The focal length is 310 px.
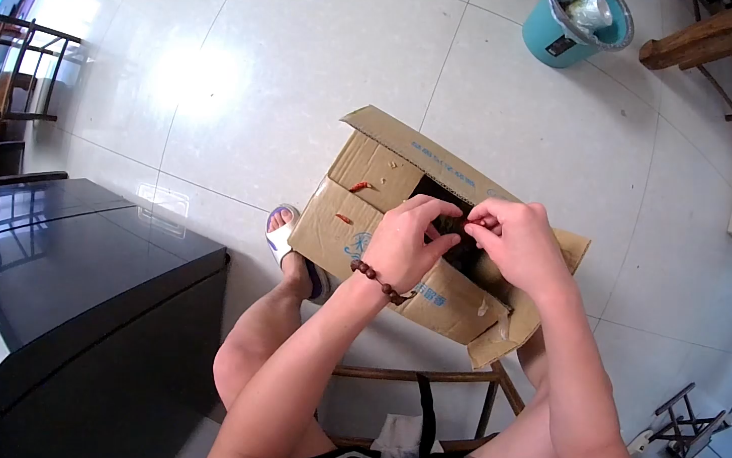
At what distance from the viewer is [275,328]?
44.2 cm

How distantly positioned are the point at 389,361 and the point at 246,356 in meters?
0.675

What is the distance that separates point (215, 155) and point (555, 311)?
36.47 inches

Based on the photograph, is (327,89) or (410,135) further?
(327,89)

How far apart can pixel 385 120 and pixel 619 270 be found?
2.933 feet

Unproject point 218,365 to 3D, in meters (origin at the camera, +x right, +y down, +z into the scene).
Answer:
(-0.190, 0.166, 0.327)

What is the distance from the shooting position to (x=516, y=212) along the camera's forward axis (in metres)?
0.285

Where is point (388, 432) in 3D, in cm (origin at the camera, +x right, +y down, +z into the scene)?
(2.7, 35.4, 45.5)

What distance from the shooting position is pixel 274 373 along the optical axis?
0.278 m

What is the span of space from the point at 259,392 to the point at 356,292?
0.149 meters

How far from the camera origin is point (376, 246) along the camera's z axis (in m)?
0.337

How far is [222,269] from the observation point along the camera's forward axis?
0.841 metres

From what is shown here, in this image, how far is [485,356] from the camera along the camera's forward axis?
405 millimetres

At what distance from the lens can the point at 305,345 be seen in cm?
29.1

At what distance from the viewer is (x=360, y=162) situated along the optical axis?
50.0 cm

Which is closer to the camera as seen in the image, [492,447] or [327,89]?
[492,447]

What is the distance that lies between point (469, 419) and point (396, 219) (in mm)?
965

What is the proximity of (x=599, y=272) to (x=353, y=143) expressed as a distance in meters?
0.837

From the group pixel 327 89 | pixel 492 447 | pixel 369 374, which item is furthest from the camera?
pixel 327 89

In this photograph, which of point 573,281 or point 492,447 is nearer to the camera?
point 573,281

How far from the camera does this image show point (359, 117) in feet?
1.313

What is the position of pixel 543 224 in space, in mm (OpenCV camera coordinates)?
(183, -5, 283)

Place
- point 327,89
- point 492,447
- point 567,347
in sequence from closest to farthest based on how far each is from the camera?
point 567,347 → point 492,447 → point 327,89
